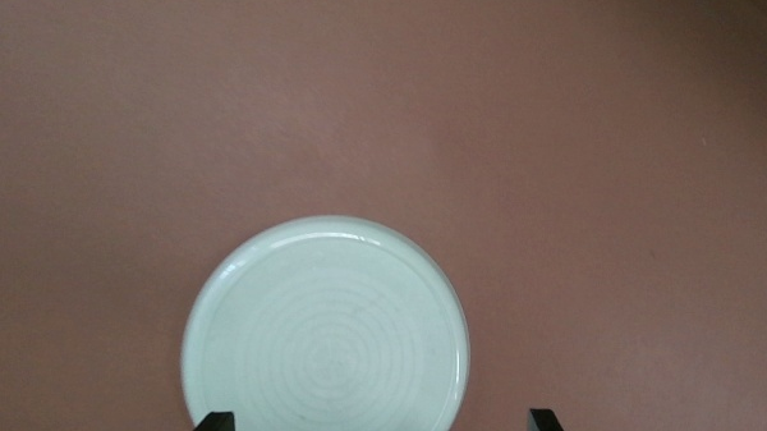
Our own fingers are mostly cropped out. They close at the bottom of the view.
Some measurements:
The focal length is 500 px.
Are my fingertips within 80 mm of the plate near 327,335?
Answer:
No
